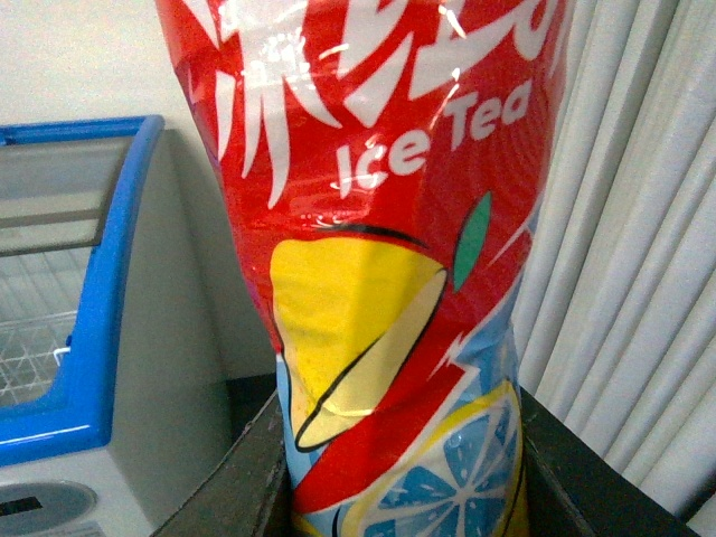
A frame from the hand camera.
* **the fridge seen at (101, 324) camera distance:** 36.8 centimeters.
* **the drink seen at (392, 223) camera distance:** 5.7 centimeters.
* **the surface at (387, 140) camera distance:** 5.5 centimeters.
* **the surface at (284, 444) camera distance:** 7.0 centimeters.
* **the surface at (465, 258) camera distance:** 6.1 centimeters.
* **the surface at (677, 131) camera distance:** 30.9 centimeters.
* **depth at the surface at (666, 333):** 34.5 centimeters.
